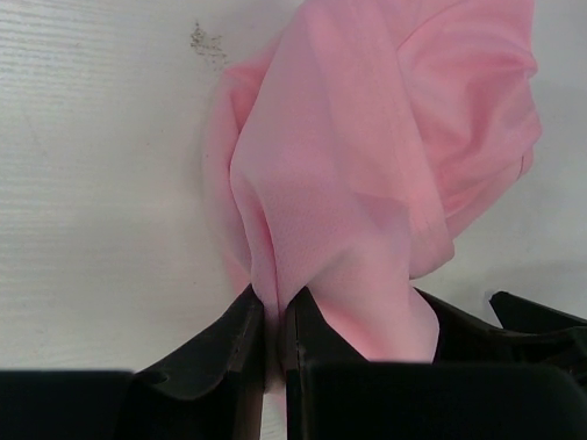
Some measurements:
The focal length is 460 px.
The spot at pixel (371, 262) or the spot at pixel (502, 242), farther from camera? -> spot at pixel (502, 242)
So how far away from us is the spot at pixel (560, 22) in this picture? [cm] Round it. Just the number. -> 33
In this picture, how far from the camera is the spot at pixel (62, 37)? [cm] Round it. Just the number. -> 20
